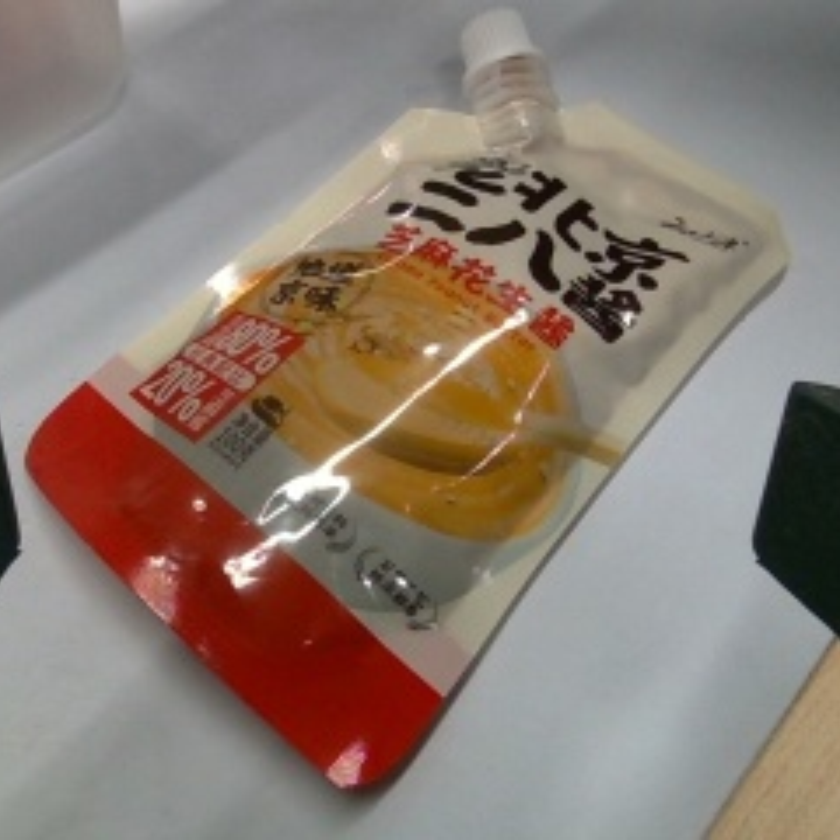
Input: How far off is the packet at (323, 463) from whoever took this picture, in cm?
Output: That's 13.3cm.
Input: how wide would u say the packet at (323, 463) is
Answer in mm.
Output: About 91mm across.
